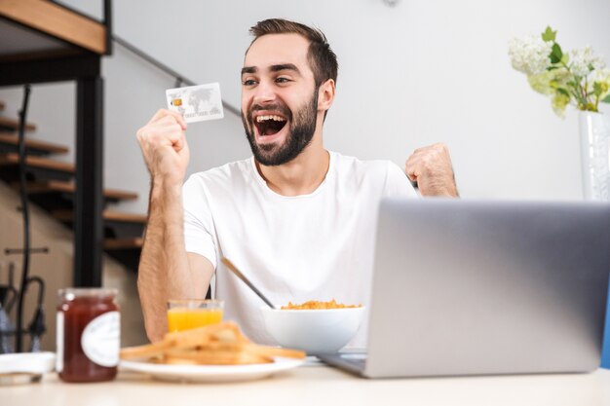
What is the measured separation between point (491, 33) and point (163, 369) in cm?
358

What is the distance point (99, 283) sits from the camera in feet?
11.9

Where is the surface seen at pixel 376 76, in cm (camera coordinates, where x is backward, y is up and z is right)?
(-419, 73, 41)

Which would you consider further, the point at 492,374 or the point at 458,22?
the point at 458,22

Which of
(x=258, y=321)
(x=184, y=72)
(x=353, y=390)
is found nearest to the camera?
(x=353, y=390)

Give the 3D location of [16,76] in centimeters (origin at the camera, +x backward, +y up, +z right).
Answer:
(-389, 67, -154)

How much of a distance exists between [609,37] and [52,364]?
3600 millimetres

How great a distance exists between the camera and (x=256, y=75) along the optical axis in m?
1.97

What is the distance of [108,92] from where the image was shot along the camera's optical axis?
4848 mm

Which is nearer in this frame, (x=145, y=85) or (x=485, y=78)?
(x=485, y=78)

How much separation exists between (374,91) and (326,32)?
1.51ft

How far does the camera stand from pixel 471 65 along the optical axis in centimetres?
399

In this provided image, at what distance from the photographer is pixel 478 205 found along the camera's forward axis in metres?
0.78

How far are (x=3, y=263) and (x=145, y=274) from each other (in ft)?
11.1

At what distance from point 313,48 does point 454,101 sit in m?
2.09

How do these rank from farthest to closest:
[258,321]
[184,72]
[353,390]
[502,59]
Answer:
[184,72] → [502,59] → [258,321] → [353,390]

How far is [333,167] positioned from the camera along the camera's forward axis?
6.27ft

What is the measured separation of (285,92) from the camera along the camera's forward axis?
2.01 m

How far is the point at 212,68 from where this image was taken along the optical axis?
15.0ft

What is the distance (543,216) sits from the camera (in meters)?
0.80

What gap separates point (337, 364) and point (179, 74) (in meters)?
4.00

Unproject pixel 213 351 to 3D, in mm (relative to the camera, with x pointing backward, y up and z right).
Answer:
(-811, -166, -101)

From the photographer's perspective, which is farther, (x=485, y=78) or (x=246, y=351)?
(x=485, y=78)
